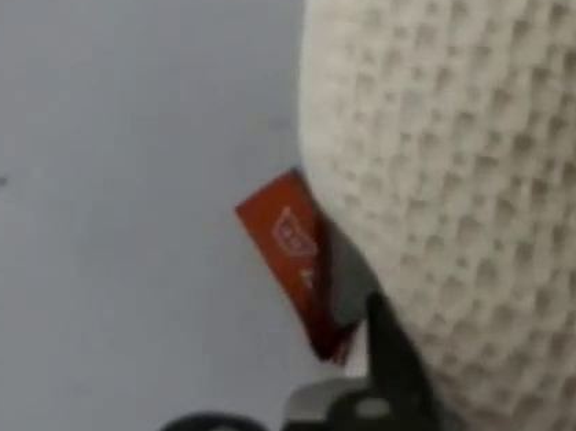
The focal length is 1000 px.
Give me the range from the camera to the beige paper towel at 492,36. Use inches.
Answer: Roughly 5.0 inches.
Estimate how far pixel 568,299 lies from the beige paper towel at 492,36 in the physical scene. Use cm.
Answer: My estimate is 3.6 centimeters.
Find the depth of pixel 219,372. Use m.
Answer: Close to 0.185 meters.
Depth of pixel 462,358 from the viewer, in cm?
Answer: Close to 13.6 centimeters.
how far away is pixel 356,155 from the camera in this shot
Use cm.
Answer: Looks like 13.8 centimeters.
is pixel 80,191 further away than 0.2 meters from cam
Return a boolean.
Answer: false
